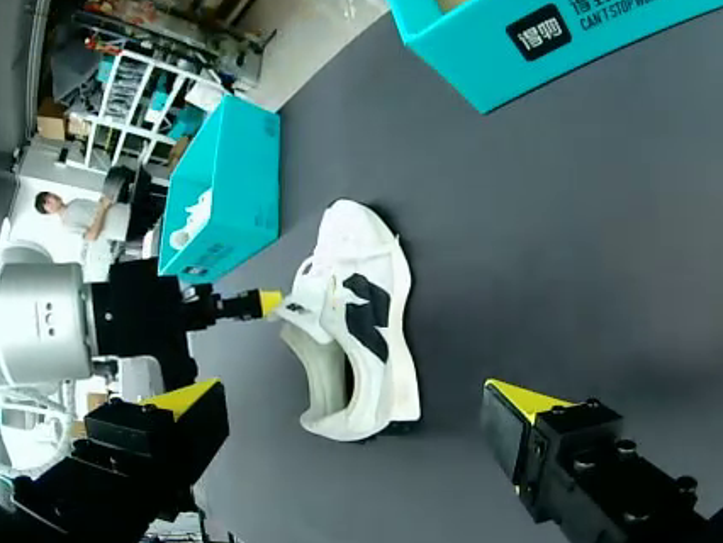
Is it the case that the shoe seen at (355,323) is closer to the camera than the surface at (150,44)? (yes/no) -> Yes.
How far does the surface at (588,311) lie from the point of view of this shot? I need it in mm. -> Its depth is about 263 millimetres.
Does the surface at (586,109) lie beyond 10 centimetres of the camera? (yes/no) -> Yes.
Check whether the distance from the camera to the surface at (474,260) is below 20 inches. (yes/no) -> Yes.
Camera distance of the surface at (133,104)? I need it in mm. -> 2900 millimetres.
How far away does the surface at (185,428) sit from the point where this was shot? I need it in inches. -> Around 3 inches.
